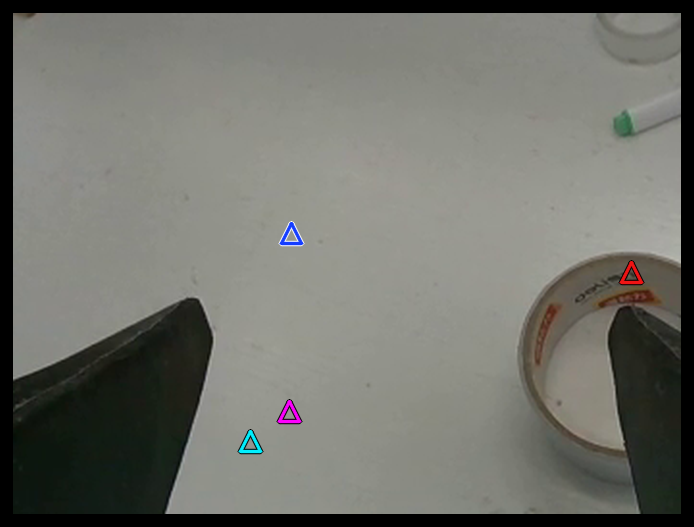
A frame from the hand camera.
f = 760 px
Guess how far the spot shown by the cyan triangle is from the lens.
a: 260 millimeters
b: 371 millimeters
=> b
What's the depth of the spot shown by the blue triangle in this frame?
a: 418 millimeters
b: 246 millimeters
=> a
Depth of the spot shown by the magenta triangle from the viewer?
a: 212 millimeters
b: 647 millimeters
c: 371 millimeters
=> c
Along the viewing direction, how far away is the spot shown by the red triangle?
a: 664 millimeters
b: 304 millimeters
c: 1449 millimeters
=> b
